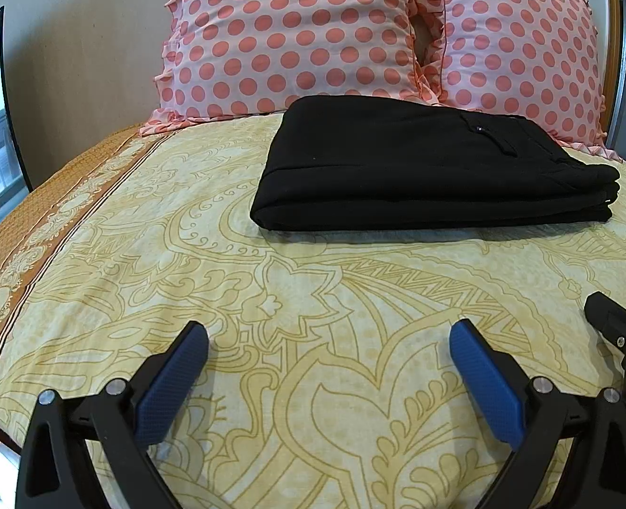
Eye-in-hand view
[INFO] farther from lens, the surface at 350,112 or the surface at 353,380: the surface at 350,112
[INFO] 3D distance between the surface at 465,266 and the surface at 501,302: 2.9 cm
[INFO] straight-line distance the surface at 330,418 to the surface at 505,145: 27.2 cm
